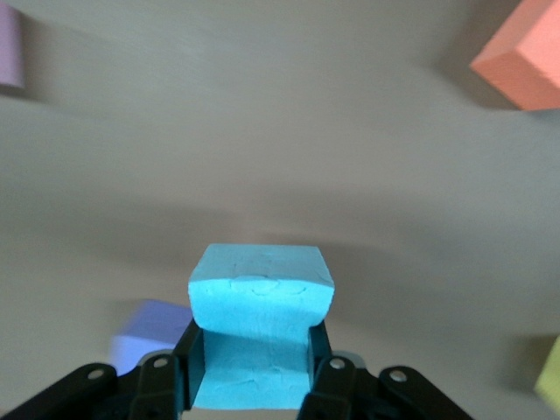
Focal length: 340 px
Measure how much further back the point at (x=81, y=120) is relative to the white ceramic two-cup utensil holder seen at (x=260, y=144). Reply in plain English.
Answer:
The camera can't see the white ceramic two-cup utensil holder from here.
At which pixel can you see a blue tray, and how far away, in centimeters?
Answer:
I don't see a blue tray.
